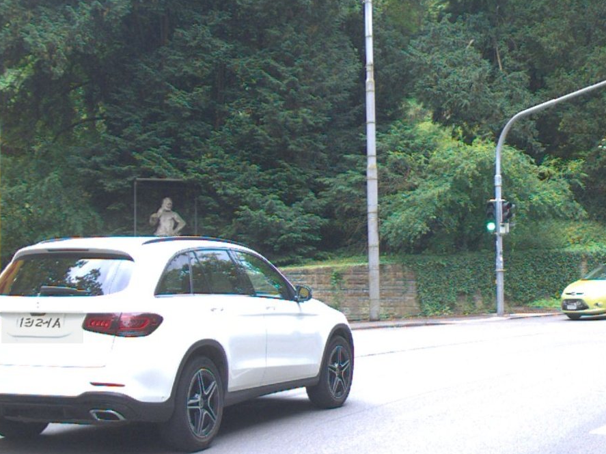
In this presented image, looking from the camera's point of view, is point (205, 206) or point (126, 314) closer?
point (126, 314)

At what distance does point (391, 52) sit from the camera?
142 feet

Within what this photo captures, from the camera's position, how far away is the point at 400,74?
41.9m

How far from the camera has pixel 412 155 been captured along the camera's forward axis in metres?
34.7

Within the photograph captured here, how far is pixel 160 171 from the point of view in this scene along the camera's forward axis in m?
34.6

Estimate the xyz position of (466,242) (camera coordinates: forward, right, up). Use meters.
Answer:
(33.83, 5.05, -0.43)

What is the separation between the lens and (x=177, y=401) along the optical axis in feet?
27.7

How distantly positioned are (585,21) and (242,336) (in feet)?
105

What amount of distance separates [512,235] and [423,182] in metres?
5.41

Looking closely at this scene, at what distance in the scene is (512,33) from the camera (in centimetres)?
4207

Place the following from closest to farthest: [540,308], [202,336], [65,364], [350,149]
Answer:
[65,364] → [202,336] → [540,308] → [350,149]

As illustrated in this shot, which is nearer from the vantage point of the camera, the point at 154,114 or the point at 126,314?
the point at 126,314

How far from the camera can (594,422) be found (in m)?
10.2

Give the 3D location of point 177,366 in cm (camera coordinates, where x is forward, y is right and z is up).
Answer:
(835, -92, -99)

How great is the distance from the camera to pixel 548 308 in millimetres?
32294

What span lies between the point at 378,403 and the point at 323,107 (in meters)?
24.5

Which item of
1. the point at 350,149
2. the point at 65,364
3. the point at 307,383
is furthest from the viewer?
the point at 350,149

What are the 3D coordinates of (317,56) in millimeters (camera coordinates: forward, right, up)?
(35182, 464, 5154)

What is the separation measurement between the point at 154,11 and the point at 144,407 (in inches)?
1081

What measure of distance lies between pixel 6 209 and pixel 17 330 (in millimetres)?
5187

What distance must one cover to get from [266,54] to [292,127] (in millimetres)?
2318

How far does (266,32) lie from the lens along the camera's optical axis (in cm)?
3556

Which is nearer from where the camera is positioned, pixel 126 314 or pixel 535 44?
pixel 126 314
